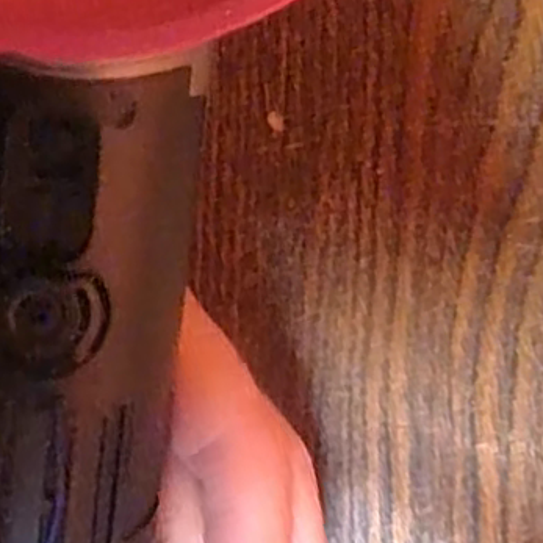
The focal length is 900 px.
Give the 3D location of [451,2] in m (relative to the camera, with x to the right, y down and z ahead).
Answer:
(0.046, -0.068, 0.222)

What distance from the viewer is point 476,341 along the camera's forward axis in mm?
215

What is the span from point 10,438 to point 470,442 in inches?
4.91

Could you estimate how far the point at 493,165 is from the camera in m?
0.22

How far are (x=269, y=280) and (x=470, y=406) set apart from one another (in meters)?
0.05

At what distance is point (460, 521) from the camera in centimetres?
21.1

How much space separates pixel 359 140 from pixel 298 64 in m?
0.02

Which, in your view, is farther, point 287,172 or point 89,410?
point 287,172

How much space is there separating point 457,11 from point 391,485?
11.6cm

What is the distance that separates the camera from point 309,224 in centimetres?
21.6

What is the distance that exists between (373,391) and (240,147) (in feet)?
0.21

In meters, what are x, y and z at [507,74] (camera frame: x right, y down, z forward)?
(0.059, -0.049, 0.221)

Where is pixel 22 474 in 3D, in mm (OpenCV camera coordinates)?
(-32, 26, 121)

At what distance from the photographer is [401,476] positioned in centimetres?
21.2

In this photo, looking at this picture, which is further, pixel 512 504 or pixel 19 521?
pixel 512 504

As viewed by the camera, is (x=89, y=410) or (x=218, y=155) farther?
(x=218, y=155)

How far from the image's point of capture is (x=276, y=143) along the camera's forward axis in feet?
0.71

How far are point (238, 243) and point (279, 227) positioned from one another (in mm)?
10

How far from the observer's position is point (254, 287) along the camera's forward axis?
215mm

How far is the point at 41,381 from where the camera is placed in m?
0.12

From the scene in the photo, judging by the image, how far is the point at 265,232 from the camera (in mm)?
215
